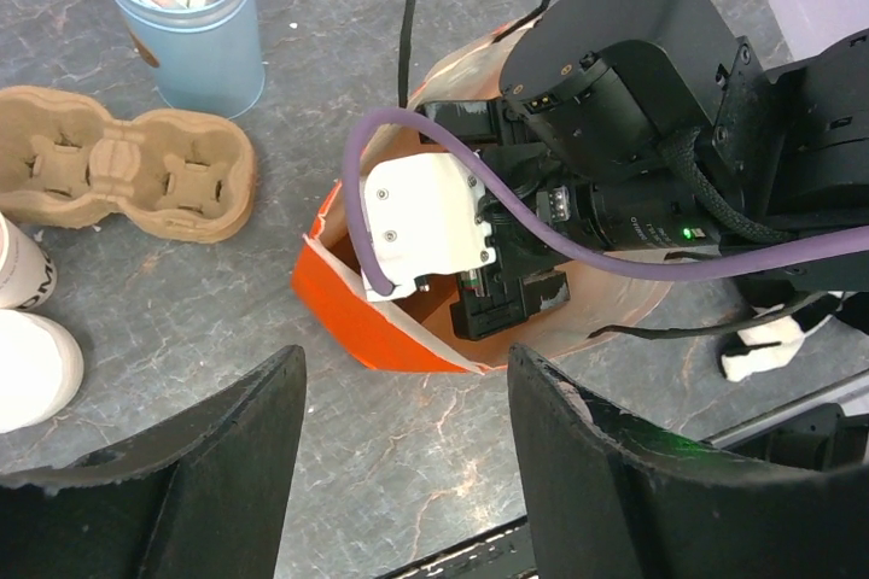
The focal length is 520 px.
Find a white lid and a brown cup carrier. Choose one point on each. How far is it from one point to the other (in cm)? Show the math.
White lid: pixel (6, 374), depth ≈ 39.3 cm
Brown cup carrier: pixel (66, 165), depth ≈ 44.8 cm
Gap in the image plane ≈ 17.2 cm
Depth gap = 44.8 − 39.3 = 5.5 cm
Straight-line distance = √(gap in the image plane² + depth gap²) = √(17.2² + 5.5²) = 18.1 cm
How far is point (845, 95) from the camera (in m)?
0.168
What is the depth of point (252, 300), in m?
0.489
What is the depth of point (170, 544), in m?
0.065
